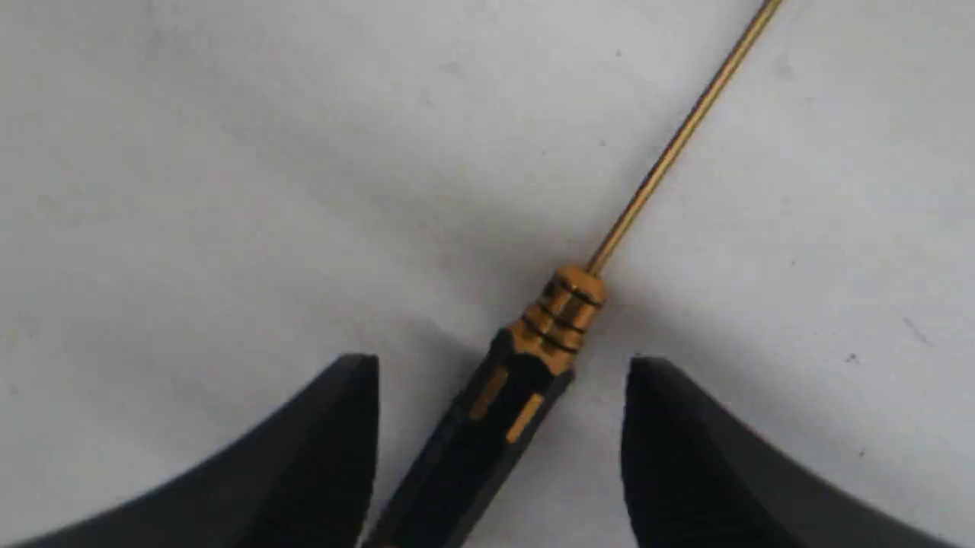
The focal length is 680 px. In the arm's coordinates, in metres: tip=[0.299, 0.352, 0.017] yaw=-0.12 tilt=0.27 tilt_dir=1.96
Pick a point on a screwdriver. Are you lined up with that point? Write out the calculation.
Screwdriver: at (525, 380)
Where the gripper would land: (511, 372)
Error right in the image: about 0.003 m
Error up in the image: about -0.002 m
Image right, in the arm's axes = (cos(yaw), sin(yaw)) = (cos(-0.12), sin(-0.12)) = (0.993, -0.120)
Image up, in the arm's axes = (-sin(yaw), cos(yaw)) = (0.120, 0.993)
Move = error right * image right + error up * image up = 0.003 * (0.993, -0.120) + (-0.002) * (0.120, 0.993) = (0.003, -0.002) m
Goal = tip + move = (0.299, 0.352) + (0.003, -0.002) = (0.302, 0.350) m
Length of the move = sqrt(0.003^2 + (-0.002)^2) = 0.004 m
Lined up (within 0.02 m)? 0.004 < 0.02, so yes
